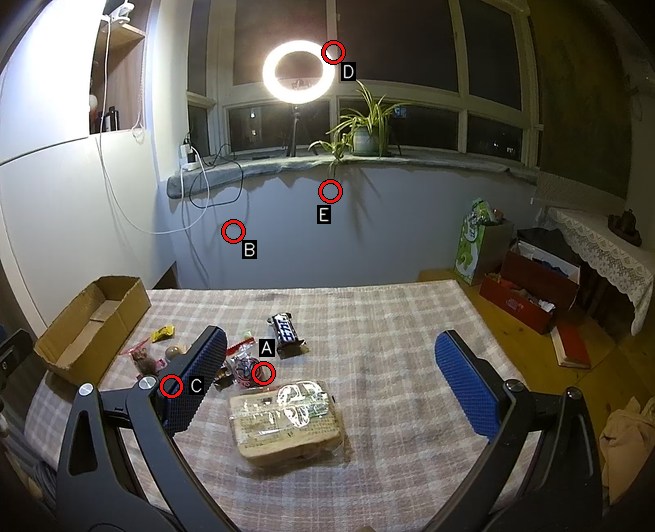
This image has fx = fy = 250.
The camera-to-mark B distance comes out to 84.4 centimeters.
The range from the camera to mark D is 115.9 centimeters.
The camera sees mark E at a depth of 80.7 centimeters.
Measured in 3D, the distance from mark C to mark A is 23.3 centimeters.
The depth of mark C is 6.3 centimeters.
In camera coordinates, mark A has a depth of 27.3 centimeters.
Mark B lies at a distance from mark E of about 36.6 centimeters.
